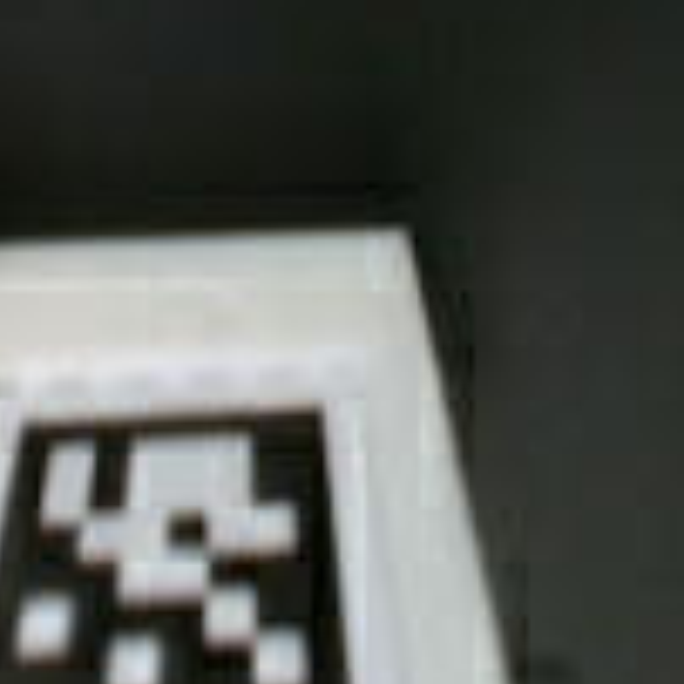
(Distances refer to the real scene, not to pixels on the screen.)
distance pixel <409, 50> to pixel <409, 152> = 0.2in
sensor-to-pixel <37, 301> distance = 3.0in
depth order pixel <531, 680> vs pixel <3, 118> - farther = pixel <531, 680>
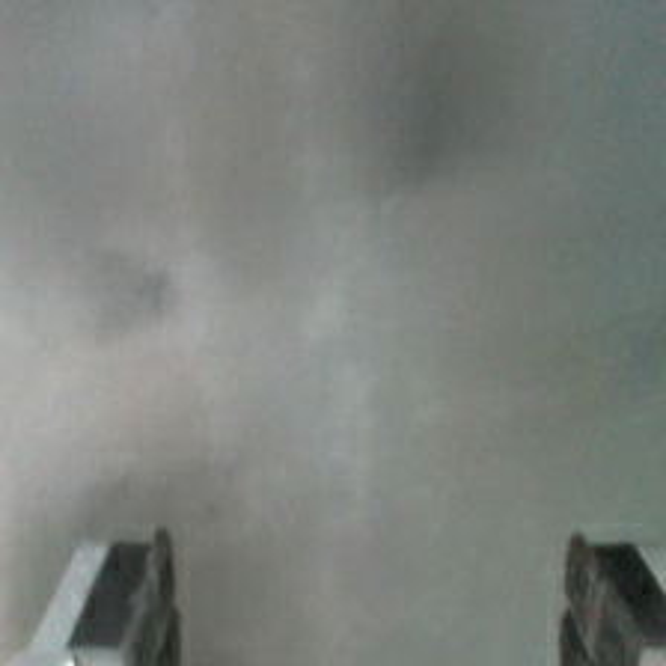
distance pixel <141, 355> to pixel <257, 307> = 1.0in
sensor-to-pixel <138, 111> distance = 3.4in
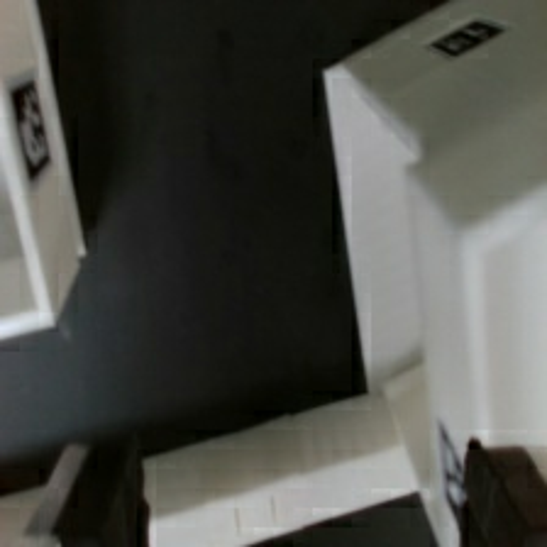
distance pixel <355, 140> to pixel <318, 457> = 3.9in
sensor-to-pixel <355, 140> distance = 7.9in
